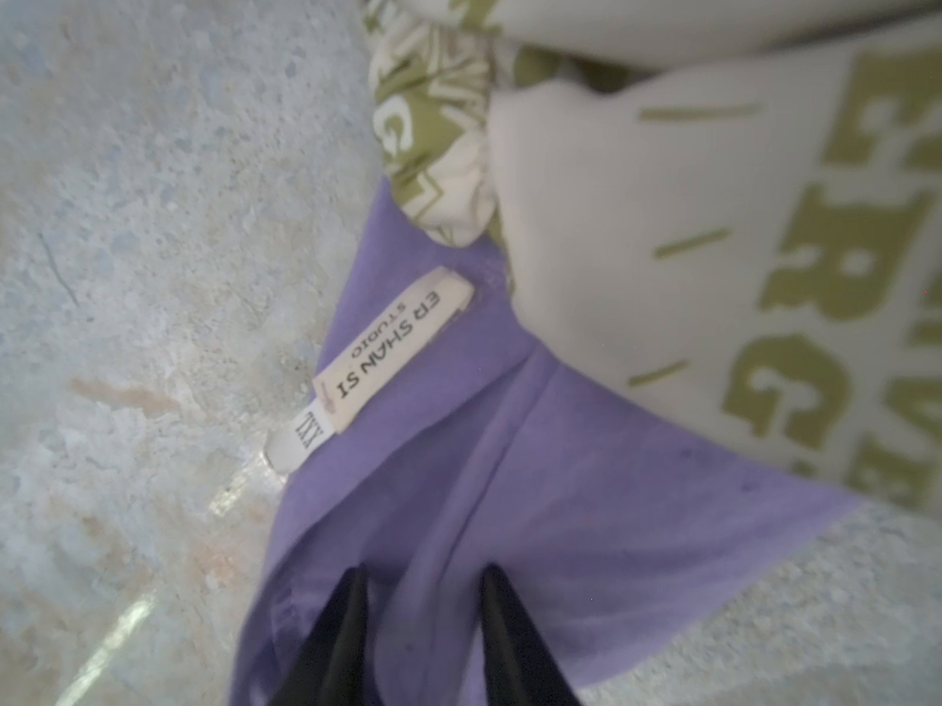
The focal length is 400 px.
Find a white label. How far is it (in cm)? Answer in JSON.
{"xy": [437, 295], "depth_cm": 8.4}
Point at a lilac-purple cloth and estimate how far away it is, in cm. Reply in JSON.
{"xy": [563, 512], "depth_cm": 8.5}
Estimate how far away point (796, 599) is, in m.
0.098
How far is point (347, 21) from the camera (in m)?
0.090
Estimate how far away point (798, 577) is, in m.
0.097
